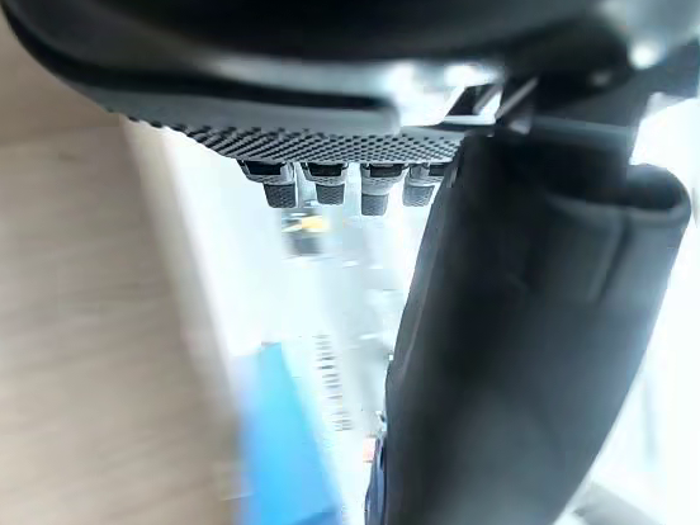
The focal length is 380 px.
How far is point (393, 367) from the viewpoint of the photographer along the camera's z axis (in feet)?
0.24

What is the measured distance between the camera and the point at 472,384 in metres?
0.05

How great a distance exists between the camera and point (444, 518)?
0.06m

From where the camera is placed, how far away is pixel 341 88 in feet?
0.15

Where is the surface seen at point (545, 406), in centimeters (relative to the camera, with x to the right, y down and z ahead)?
(2.8, 2.1, 5.3)

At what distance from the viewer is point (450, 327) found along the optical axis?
0.178 ft

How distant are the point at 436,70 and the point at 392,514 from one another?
7.5 centimetres

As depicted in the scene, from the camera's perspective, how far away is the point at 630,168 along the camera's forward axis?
0.04 meters

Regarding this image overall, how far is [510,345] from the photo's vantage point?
50mm

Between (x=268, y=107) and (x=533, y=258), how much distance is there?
40 millimetres

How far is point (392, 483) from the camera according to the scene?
6.9 centimetres

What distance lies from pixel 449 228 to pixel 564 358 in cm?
2.3

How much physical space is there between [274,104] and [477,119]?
0.114 feet

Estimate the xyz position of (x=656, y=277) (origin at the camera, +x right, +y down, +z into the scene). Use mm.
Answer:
(38, 2, 46)

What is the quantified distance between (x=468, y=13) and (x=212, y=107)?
34mm

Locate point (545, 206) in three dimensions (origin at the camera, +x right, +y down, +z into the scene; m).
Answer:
(0.024, -0.007, 0.045)

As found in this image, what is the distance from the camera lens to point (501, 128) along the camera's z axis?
4.9cm

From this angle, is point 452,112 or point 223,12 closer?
point 223,12

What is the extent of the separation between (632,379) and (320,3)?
62mm
